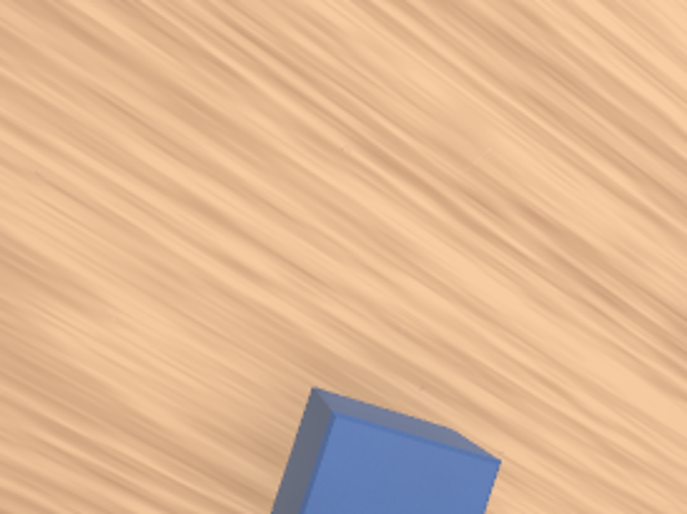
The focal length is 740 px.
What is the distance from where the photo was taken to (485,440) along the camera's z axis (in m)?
0.237

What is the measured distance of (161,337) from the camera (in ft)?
0.733

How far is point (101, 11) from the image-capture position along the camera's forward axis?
225mm

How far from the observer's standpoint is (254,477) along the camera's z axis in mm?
226

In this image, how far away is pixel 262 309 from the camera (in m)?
0.228

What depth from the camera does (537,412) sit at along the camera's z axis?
0.788 ft

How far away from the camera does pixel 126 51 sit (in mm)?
225

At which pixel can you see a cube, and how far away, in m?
(374, 507), 0.183 m
